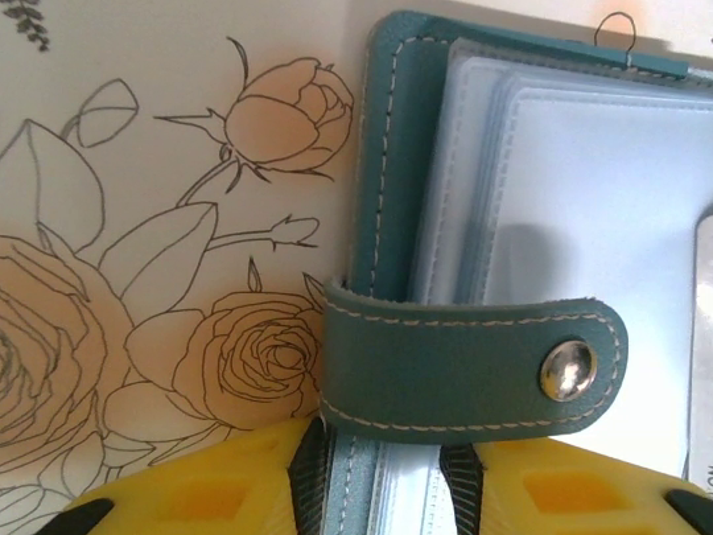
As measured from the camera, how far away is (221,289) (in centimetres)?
8.2

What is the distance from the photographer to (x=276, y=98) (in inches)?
2.96

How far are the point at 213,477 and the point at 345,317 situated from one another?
0.028 m

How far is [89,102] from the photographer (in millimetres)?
69

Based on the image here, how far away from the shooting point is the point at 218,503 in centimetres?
7.3

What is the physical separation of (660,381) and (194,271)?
94 mm

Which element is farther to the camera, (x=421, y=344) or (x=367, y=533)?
(x=367, y=533)

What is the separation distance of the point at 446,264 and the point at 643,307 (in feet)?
0.146

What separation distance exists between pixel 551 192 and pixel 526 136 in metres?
0.011

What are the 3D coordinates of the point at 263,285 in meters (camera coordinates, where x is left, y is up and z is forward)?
(0.015, -0.003, 0.084)

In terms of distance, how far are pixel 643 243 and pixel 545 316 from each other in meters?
0.034

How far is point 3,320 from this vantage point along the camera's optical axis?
0.075m

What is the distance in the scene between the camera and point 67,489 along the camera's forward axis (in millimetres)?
86

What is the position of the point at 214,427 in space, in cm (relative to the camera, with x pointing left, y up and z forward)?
(2.4, -2.7, 8.9)

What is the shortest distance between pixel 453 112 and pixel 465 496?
0.060 meters

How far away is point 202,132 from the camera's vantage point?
7.4cm

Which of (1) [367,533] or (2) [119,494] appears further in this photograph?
(1) [367,533]

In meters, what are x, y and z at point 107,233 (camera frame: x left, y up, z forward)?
(0.036, 0.005, 0.075)

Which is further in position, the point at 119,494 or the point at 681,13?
the point at 681,13

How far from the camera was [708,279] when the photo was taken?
0.097 meters

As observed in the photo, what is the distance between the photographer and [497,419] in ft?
0.244
